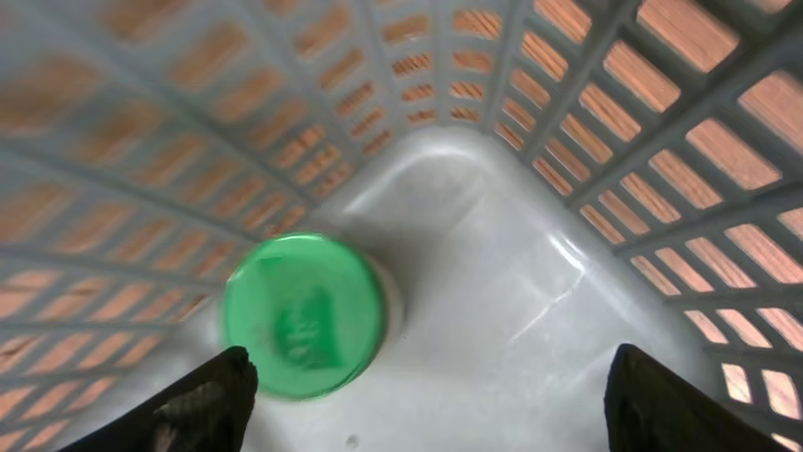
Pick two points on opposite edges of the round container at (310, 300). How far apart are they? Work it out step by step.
Actual size ≈ 6.3 cm
Edge pixels: (241, 264), (367, 365)
Size in the image = √((367 - 241)² + (365 - 264)²) = 161 px
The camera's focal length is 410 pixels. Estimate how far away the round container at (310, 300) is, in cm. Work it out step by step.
Depth = focal length · actual size / size in the image = 410 · 6.3 / 161 = 16.0 cm
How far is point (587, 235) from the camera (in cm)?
21.9
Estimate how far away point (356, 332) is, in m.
0.153
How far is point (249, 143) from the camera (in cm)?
16.4
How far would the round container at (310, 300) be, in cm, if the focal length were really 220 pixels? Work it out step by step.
Depth = focal length · actual size / size in the image = 220 · 6.3 / 161 = 8.6 cm
